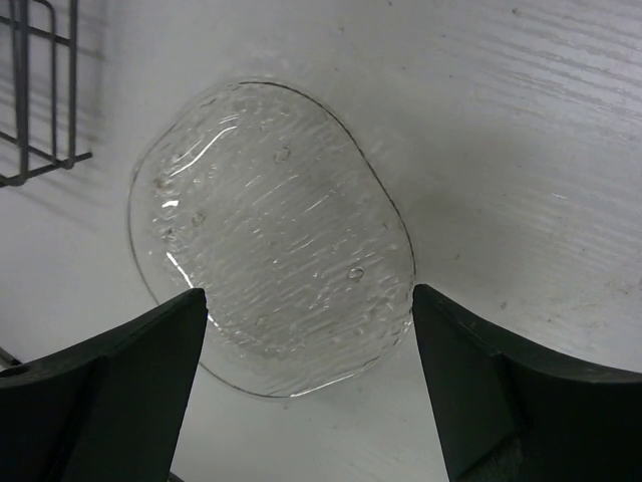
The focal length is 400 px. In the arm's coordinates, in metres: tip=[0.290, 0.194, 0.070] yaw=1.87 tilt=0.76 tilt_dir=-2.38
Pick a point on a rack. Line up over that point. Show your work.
Rack: at (40, 100)
Going straight down, the gripper lands at: (346, 267)
Offset right in the image ≈ -0.193 m
Offset up in the image ≈ 0.088 m
Image right, in the arm's axes = (cos(yaw), sin(yaw)) = (cos(1.87), sin(1.87)) = (-0.295, 0.956)
Image up, in the arm's axes = (-sin(yaw), cos(yaw)) = (-0.956, -0.295)
Move = offset right · image right + offset up · image up = -0.193 · (-0.295, 0.956) + 0.088 · (-0.956, -0.295) = (-0.027, -0.210) m
Goal = tip + move = (0.290, 0.194) + (-0.027, -0.210) = (0.263, -0.016) m
Distance to move = √((-0.027)² + (-0.210)²) = 0.212 m
Already lined up (within 0.02 m)? 0.212 ≥ 0.02, so no
